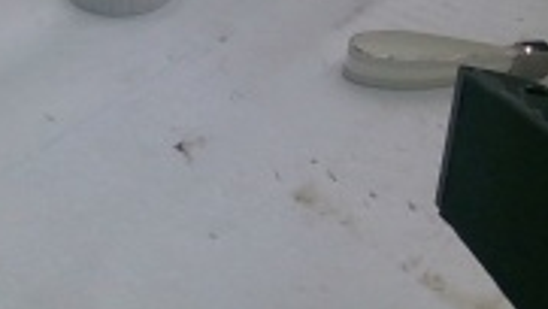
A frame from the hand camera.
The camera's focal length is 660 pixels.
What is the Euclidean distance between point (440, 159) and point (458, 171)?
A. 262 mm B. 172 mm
B

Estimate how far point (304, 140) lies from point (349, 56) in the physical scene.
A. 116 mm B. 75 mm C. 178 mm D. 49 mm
D

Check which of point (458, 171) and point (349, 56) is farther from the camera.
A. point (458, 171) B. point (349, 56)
B

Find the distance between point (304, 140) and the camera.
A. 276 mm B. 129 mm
A

